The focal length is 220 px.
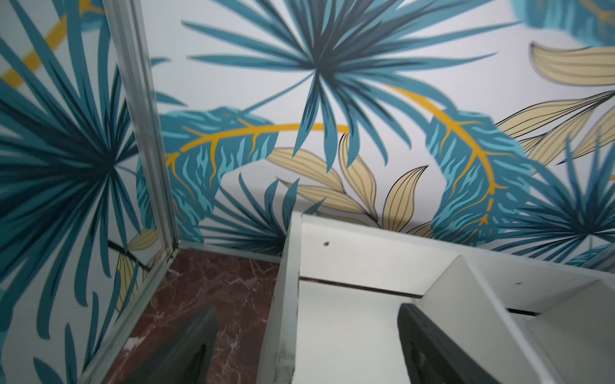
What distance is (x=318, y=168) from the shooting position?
48.1cm

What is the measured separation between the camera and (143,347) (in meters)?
0.395

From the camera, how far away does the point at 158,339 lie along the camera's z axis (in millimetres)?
409

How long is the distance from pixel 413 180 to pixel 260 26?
42.1 cm

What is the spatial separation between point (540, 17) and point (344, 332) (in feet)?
1.744

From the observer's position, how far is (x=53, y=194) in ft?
0.921

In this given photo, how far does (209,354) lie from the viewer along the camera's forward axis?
0.088 m

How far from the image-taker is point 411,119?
0.424 m

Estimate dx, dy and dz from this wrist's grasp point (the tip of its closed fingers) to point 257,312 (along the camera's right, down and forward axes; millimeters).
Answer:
(-114, 207, 392)

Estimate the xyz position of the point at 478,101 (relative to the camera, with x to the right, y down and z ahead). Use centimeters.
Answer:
(32.5, -15.9, 40.6)

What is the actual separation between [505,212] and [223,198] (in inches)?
28.12

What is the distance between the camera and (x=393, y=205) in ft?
1.769

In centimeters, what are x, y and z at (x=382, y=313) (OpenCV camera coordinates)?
(9.9, 15.1, 28.2)

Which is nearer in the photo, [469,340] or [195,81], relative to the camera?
[469,340]

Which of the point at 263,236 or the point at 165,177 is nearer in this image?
the point at 165,177

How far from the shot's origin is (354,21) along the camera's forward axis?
34.0cm

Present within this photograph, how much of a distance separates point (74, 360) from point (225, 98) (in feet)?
1.622

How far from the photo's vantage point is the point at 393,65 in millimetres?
374

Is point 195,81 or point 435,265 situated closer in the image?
point 435,265

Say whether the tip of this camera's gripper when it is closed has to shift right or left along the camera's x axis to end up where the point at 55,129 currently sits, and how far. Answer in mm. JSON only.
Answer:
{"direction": "left", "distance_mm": 316}

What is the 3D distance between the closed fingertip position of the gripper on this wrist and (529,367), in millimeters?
192

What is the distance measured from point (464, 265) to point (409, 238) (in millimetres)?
61

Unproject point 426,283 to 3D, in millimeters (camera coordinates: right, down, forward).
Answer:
(150, 108, 269)

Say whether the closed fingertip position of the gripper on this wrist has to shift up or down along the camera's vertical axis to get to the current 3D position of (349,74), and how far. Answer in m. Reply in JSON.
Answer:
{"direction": "up", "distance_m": 0.244}

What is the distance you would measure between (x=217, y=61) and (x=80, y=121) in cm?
21.3

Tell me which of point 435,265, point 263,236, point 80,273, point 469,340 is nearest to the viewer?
point 469,340

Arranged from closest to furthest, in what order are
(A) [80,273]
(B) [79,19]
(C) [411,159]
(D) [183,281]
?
(B) [79,19]
(A) [80,273]
(C) [411,159]
(D) [183,281]
